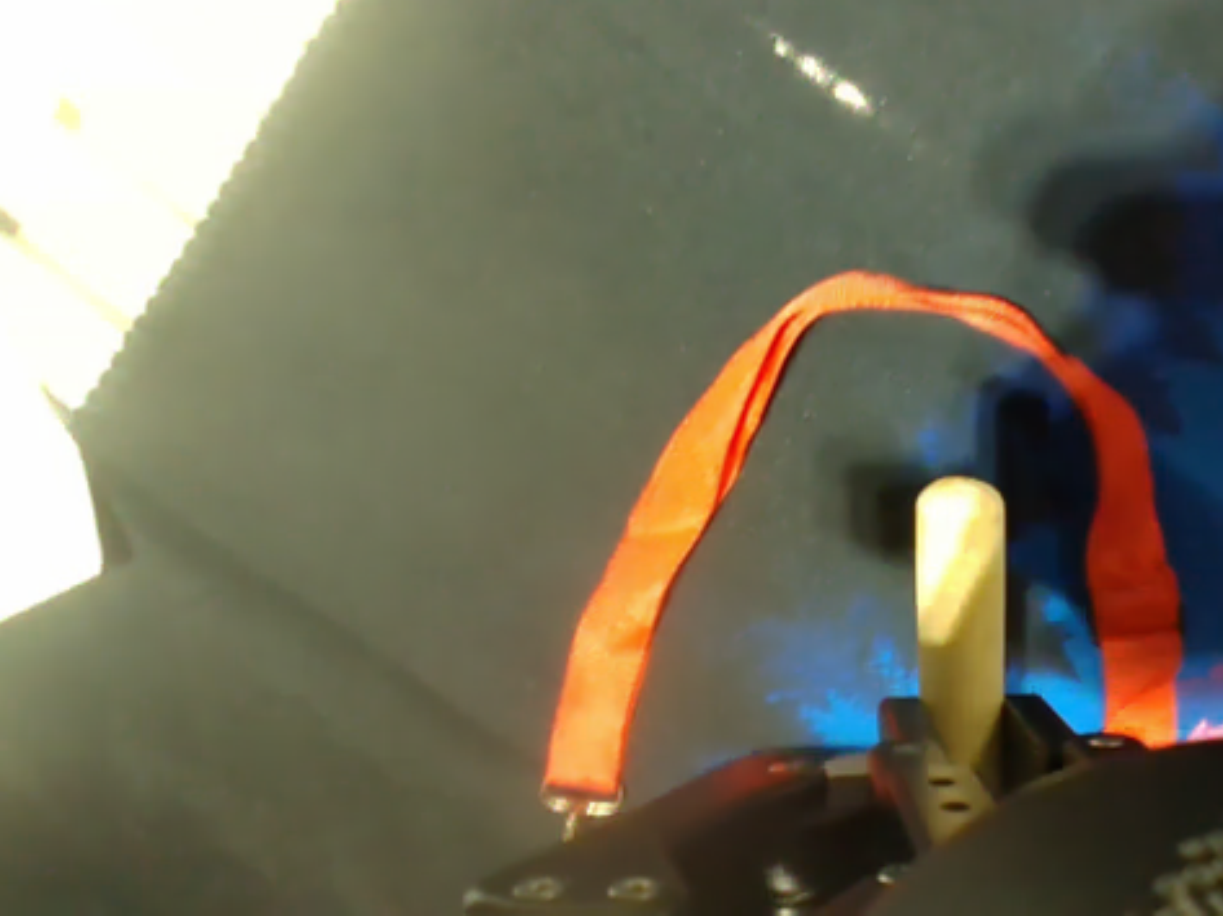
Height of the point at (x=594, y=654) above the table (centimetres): 0.0
